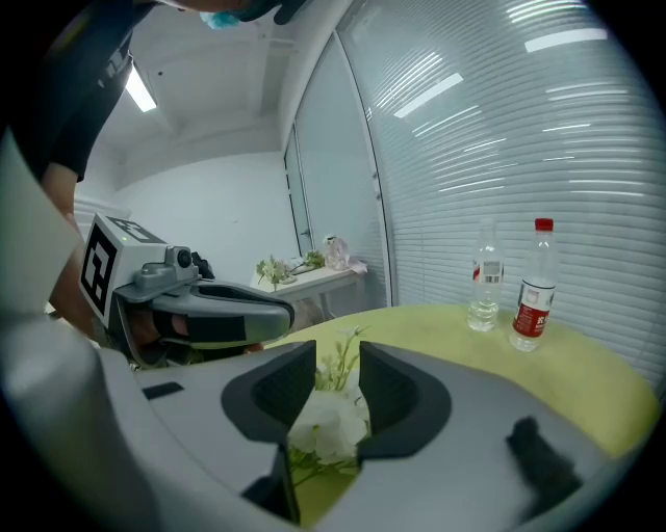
Input: How far is the surface at x=305, y=169 from me, looking through this camera?
Output: 141 centimetres
Input: Measure the straight-line distance from the surface at x=299, y=175 to the surface at x=367, y=248.
Output: 134 centimetres
Input: The surface at x=415, y=335 — depth?
Output: 32 centimetres
Input: Looking at this photo, is the surface at x=302, y=219 farther from the camera than the surface at x=332, y=306? True or false?
Output: true
Input: Under 33 centimetres from the camera, the surface at x=296, y=276? True or false?
Output: false
Input: From where this photo was taken, how far away is the surface at x=367, y=248?
Output: 84 centimetres
Input: what is distance of the surface at x=299, y=175 to the camera
Output: 161 centimetres
Input: Kindly provide the distance between the surface at x=296, y=276 and the surface at x=305, y=169.
Output: 118 centimetres
